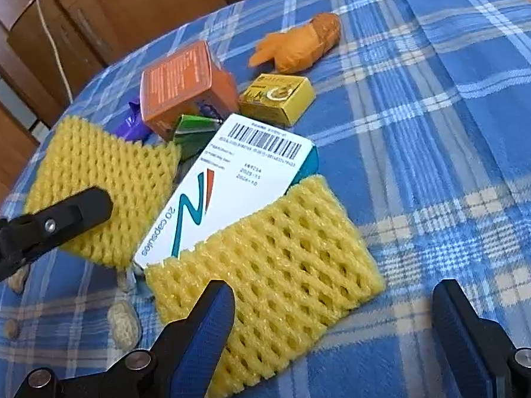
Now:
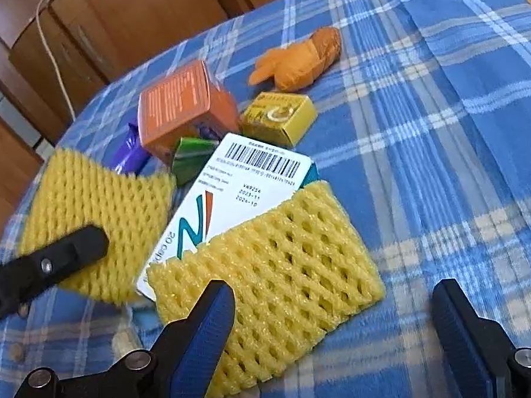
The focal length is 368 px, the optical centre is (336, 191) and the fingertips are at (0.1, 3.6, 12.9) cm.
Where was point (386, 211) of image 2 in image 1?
[380, 189]
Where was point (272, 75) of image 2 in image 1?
[272, 57]
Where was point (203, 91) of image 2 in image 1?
[205, 70]
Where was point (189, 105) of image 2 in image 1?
[191, 83]
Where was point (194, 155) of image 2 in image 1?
[196, 131]
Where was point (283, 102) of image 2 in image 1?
[282, 83]
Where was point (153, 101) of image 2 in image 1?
[155, 79]
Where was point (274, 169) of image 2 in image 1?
[275, 150]
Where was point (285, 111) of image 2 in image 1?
[284, 91]
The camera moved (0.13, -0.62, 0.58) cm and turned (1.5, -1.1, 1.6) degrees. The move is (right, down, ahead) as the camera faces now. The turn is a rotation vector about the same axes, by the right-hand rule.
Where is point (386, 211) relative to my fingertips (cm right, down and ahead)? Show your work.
In image 1: (380, 189)
Lens distortion: small
Without the rotation = (380, 189) rotated by (-1.5, 1.1, -1.6) degrees = (387, 197)
Shift in y = 197 - 211 = -14 px
Pixels from centre = 197 - 191 = 6 px
Depth = (focal length * move down - pixels from centre * move ahead) / shift = (368 * (-0.62) - 6 * 0.58) / (-14) = (-228.16 - 3.48) / (-14) = -231.64 / (-14) = 16.5 cm
Right of the camera = (x - centre x) * depth / focal length = (386 - 336) * 16.5 / 368 = 2.2 cm
Down from the camera = (y - centre y) * depth / focal length = (211 - 191) * 16.5 / 368 = 0.9 cm
Offset = (right, down, depth) - fingertips = (2.2, 0.9, 16.5) - (0.1, 3.6, 12.9) = (2.1, -2.7, 3.6) cm
Would closing now pinch that exact spot? no
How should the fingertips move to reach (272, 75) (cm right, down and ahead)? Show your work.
In image 1: (272, 57)
Lens distortion: small
Without the rotation = (272, 57) rotated by (-1.5, 1.1, -1.6) degrees = (276, 70)
Shift in y = 70 - 75 = -5 px, too small to triangulate
Depth ≈ 24.5 cm
Right of the camera ≈ -4.5 cm
Down from the camera ≈ -8.1 cm
Offset = (right, down, depth) - fingertips = (-4.5, -8.1, 24.5) - (0.1, 3.6, 12.9) = (-4.6, -11.7, 11.6) cm
Would closing now pinch that exact spot? no
